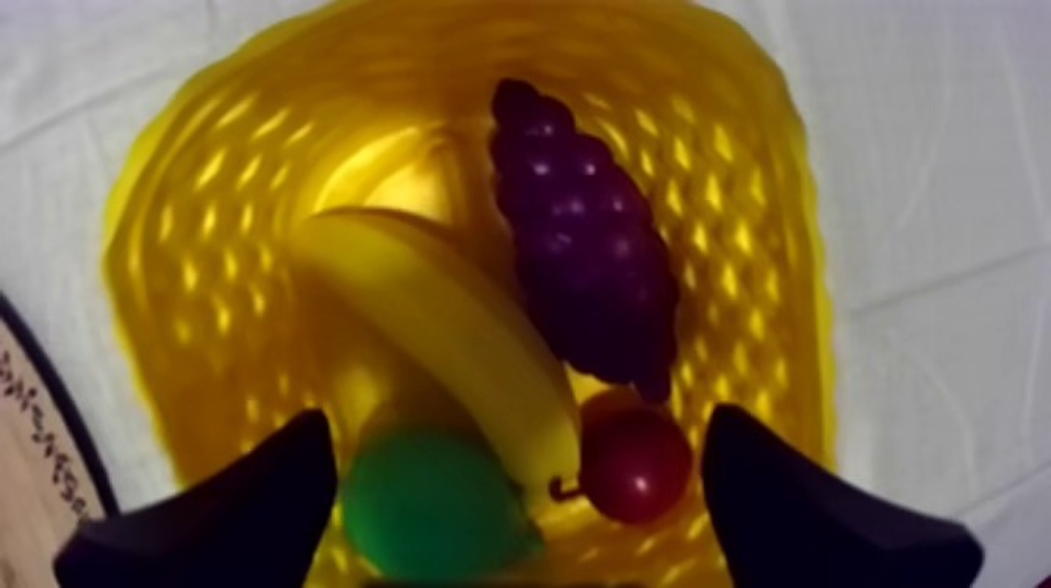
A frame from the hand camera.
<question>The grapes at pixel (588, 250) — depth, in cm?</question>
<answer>19.1 centimetres.</answer>
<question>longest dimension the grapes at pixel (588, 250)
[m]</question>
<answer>0.104 metres.</answer>
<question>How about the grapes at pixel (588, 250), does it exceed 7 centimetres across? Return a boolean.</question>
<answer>False</answer>
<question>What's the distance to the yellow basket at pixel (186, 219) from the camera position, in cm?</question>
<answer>14.7 centimetres.</answer>
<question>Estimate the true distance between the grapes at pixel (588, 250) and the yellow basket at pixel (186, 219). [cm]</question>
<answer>12.2 centimetres.</answer>
